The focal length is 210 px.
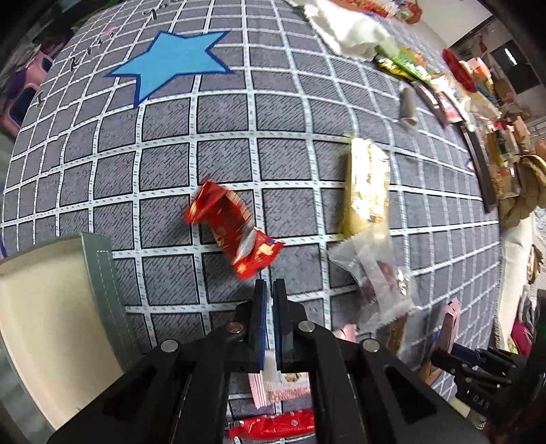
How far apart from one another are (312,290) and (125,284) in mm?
113

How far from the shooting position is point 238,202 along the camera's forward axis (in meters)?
0.113

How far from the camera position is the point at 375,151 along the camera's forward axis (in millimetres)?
130

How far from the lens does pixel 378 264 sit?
12.7 cm

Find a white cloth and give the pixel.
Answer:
(347, 30)

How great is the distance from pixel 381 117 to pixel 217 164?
0.141m

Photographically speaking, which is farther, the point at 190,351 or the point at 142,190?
the point at 142,190

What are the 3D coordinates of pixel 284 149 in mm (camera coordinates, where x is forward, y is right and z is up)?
(121, 10, 50)

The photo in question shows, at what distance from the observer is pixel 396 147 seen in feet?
0.461

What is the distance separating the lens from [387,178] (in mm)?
131

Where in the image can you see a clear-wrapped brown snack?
[375, 273]

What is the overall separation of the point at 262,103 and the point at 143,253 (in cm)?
11.8

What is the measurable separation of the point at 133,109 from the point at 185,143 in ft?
0.187

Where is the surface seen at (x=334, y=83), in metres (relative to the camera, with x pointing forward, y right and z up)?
(0.133, 0.054, 0.121)

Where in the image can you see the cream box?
(44, 307)

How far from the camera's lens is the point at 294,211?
12.1 centimetres

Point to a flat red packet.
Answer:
(273, 425)

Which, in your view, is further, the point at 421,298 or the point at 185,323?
the point at 421,298

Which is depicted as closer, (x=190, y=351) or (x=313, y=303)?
(x=190, y=351)

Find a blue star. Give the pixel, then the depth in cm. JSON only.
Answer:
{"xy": [170, 65], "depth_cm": 11.1}

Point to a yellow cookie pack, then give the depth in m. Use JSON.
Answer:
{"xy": [367, 184], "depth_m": 0.127}

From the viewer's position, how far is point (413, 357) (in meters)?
0.148

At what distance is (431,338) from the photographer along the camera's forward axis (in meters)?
0.154
